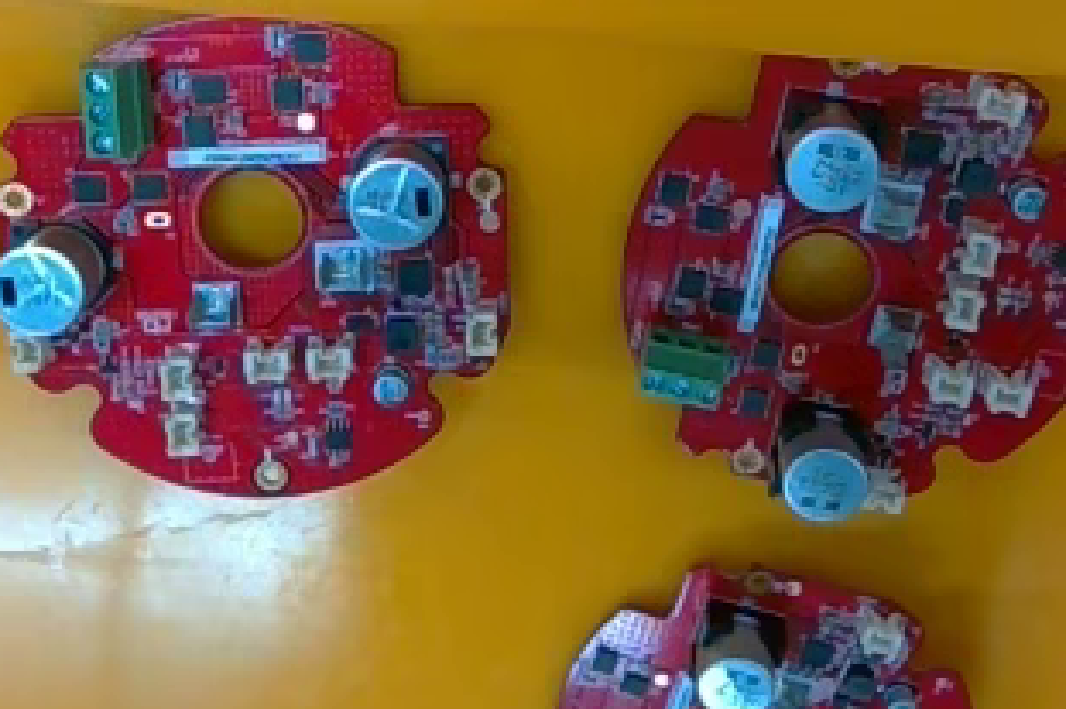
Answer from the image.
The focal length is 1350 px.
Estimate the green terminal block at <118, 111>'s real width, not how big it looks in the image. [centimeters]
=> 1.1 centimeters, roughly.
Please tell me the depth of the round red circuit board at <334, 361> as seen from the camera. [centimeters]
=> The depth is 24.9 centimeters.
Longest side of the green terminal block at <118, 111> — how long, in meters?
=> Around 0.017 meters long.
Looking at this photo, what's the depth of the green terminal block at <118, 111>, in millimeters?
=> That's 230 millimeters.
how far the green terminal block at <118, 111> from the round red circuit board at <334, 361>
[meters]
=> I'd say 0.060 meters.
